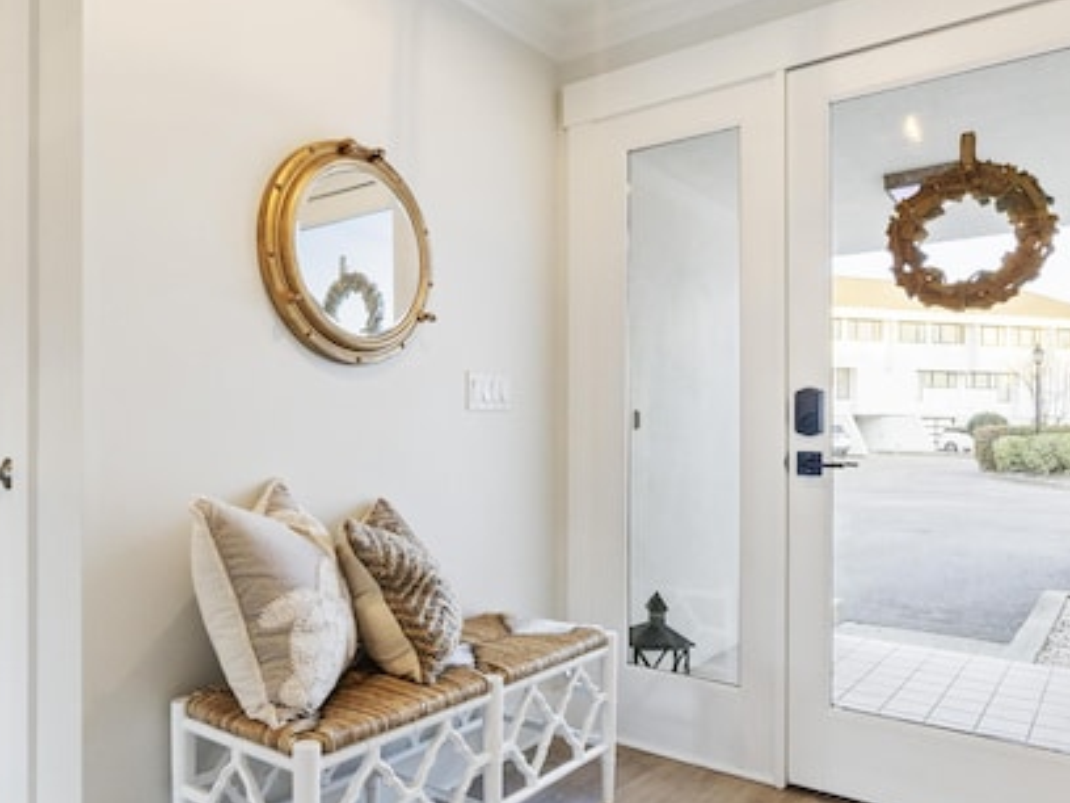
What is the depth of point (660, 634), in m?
2.789
